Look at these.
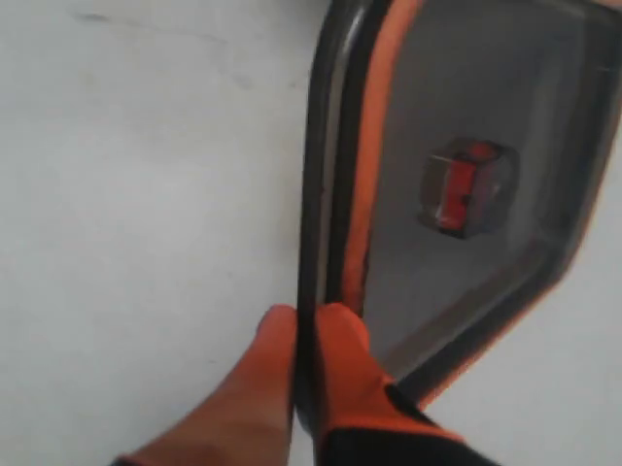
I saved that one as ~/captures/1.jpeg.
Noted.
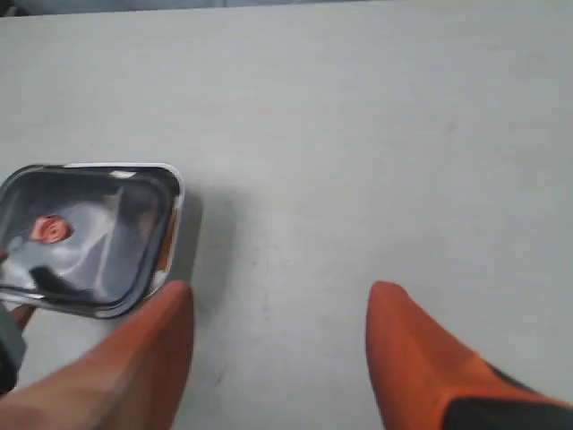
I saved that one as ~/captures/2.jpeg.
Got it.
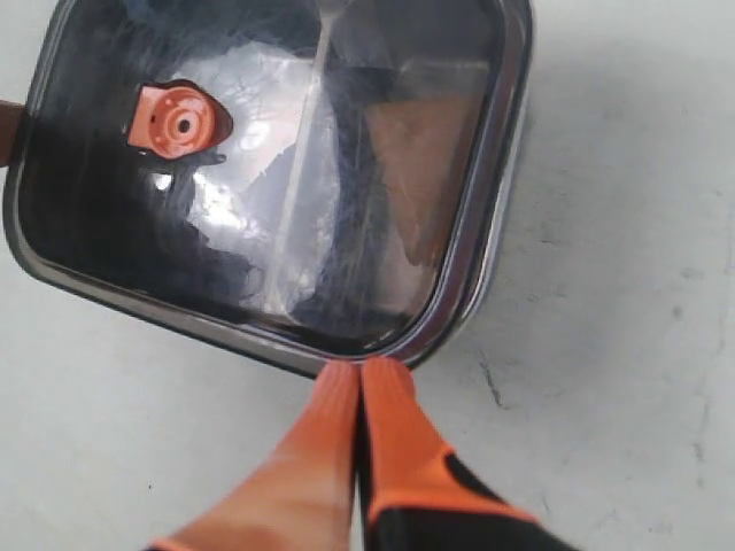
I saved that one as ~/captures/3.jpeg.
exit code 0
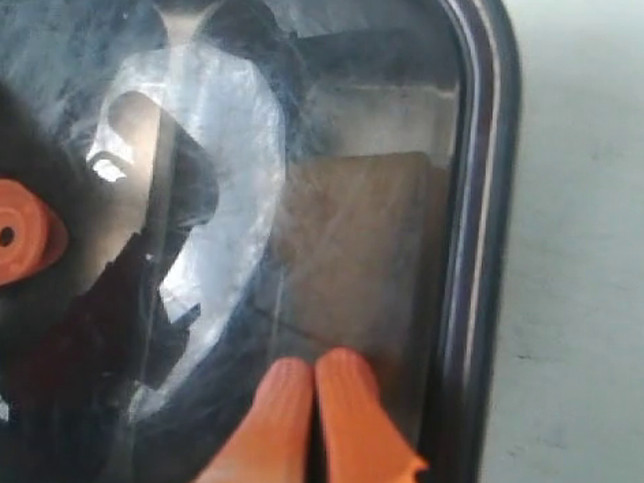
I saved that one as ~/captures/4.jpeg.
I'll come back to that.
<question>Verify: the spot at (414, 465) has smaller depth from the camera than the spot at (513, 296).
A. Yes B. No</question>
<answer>A.</answer>
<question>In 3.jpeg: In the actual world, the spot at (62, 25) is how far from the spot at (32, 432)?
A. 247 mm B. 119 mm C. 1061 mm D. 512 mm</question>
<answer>A.</answer>
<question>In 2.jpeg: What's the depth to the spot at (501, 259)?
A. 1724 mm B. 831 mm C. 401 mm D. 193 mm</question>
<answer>C.</answer>
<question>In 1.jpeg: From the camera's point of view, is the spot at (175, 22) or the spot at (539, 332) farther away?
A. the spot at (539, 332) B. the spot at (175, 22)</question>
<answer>A.</answer>
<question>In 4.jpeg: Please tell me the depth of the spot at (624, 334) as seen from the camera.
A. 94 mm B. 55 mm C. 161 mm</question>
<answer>C.</answer>
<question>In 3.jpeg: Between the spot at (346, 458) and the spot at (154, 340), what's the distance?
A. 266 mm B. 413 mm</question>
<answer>A.</answer>
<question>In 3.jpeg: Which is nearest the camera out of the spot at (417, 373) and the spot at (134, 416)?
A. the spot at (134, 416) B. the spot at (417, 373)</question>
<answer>B.</answer>
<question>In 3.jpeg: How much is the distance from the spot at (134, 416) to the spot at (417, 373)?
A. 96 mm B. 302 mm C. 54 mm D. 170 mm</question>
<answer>D.</answer>
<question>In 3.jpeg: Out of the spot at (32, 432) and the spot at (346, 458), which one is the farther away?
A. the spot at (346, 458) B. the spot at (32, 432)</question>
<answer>B.</answer>
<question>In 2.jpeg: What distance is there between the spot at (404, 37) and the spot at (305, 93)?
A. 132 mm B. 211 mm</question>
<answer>A.</answer>
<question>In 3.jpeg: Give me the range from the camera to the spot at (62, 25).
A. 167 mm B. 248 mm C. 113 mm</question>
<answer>B.</answer>
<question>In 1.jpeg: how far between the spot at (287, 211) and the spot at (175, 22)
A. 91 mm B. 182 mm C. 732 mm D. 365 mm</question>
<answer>A.</answer>
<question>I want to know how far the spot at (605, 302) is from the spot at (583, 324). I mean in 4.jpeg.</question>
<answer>7 mm</answer>
